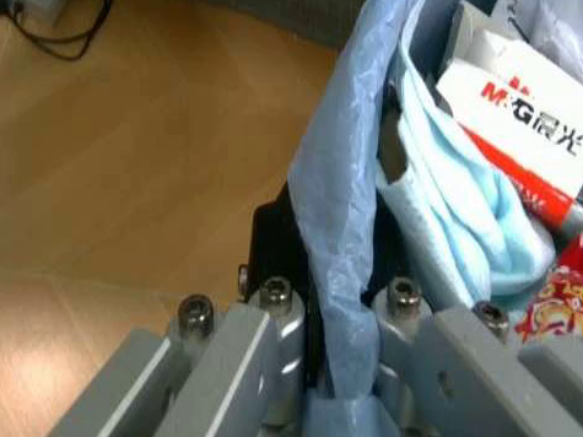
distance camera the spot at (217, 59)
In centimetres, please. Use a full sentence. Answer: Relative to the camera, the spot at (217, 59) sits at a depth of 101.7 cm.
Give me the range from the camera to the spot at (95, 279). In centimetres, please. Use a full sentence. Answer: Measured from the camera, the spot at (95, 279) is 79.9 cm away.
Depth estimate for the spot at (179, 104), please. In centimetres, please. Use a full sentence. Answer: From the lens, the spot at (179, 104) is about 95.2 cm away.
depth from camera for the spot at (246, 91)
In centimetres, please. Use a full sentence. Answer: Relative to the camera, the spot at (246, 91) sits at a depth of 101.7 cm.
